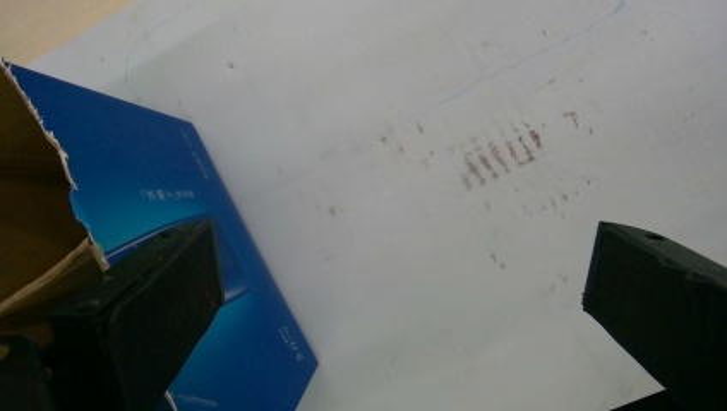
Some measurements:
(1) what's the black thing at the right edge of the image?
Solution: a gripper jaw
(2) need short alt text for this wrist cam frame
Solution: Torn cardboard package between gripper jaws and smudged white surface
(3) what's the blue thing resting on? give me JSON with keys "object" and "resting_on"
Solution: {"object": "blue box", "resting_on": "white surface"}
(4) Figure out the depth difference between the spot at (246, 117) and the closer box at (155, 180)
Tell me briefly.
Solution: About 9.0 centimetres.
